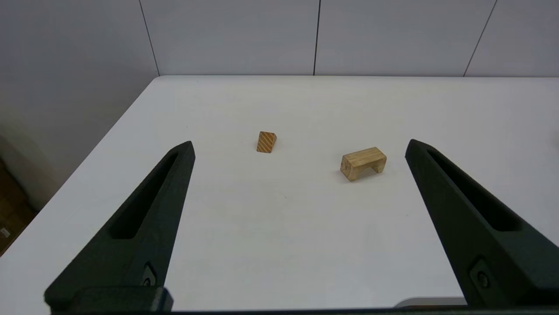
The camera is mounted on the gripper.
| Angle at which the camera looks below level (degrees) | 38 |
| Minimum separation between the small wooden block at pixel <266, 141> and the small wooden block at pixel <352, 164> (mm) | 117 |
